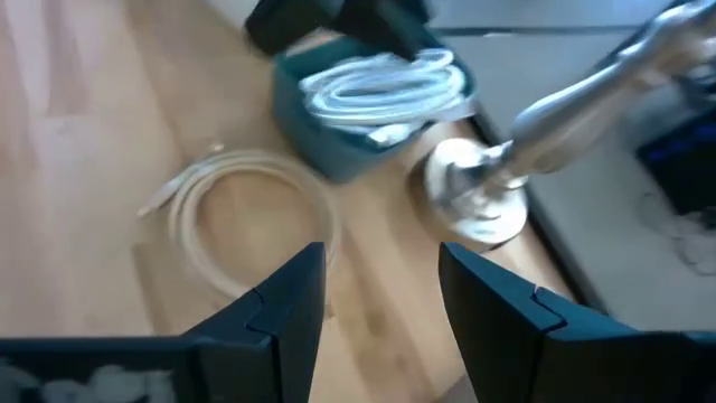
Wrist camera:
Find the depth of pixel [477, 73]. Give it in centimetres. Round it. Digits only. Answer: 205
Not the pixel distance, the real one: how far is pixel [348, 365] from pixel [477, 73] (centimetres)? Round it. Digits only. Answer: 206
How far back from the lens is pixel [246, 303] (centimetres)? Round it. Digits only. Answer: 7
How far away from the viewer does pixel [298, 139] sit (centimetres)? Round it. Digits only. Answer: 35
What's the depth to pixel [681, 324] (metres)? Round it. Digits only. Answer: 1.72
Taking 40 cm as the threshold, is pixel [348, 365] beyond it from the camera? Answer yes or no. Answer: no
